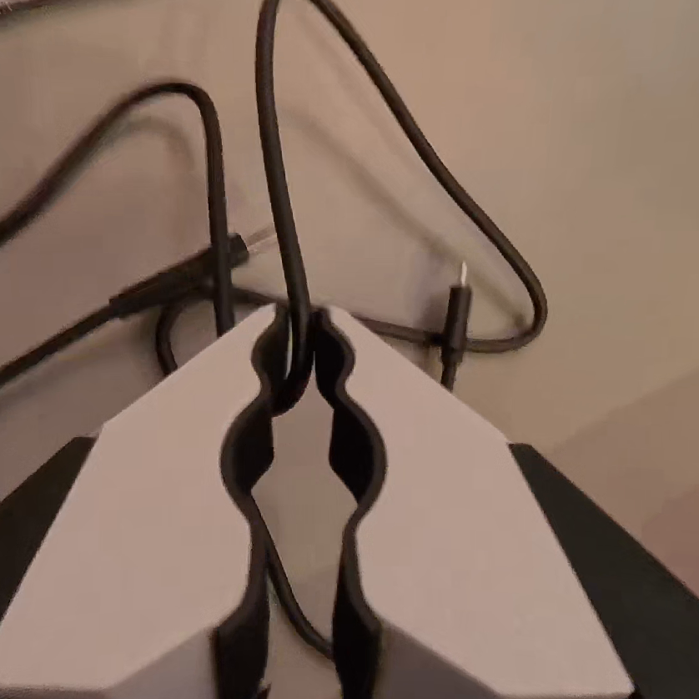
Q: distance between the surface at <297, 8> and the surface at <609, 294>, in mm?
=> The distance from the surface at <297, 8> to the surface at <609, 294> is 146 mm.
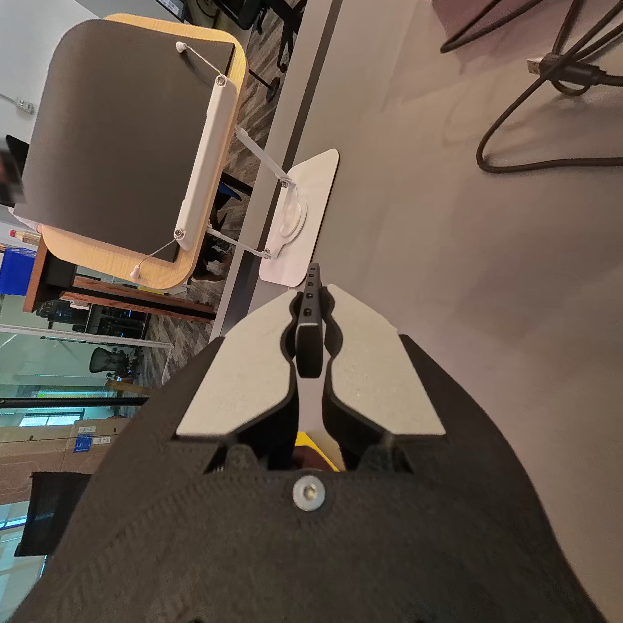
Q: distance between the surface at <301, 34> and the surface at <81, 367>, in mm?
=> The distance from the surface at <301, 34> to the surface at <81, 367> is 6136 mm.
